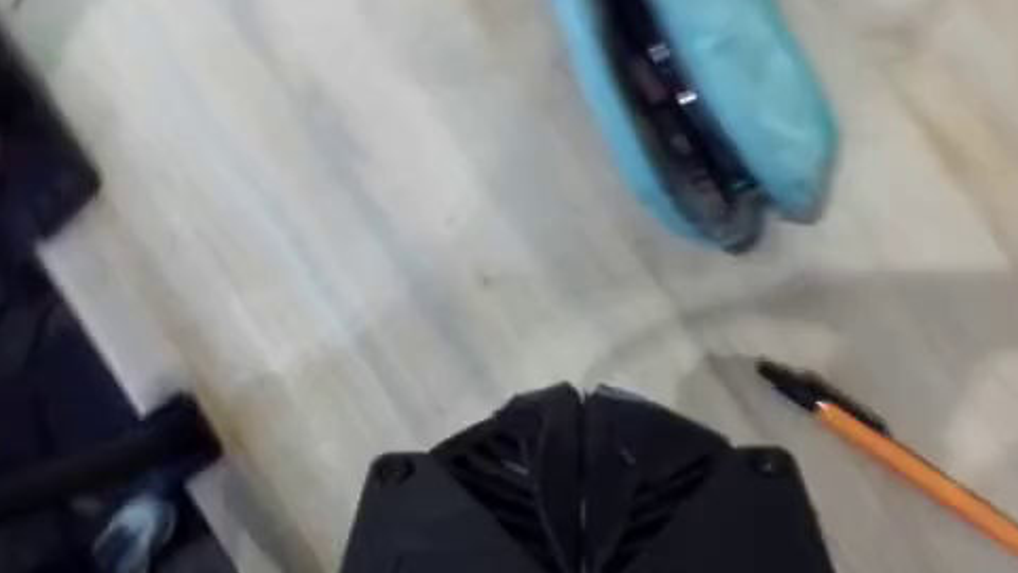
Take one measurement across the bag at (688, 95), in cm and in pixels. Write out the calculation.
True span ~ 7.7 cm
Edge pixels: (605, 136), (796, 44)
Apparent span = sqrt((796 - 605)**2 + (136 - 44)**2) = 212 px
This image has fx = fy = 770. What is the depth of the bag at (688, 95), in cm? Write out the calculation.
Distance = focal length * true span / apparent span = 770 * 7.7 / 212 = 28.0 cm
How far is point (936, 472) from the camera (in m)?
0.35
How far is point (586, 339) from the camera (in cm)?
39.5
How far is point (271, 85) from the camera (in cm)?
42.3
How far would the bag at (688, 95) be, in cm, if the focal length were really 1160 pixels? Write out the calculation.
Distance = focal length * true span / apparent span = 1160 * 7.7 / 212 = 42.1 cm
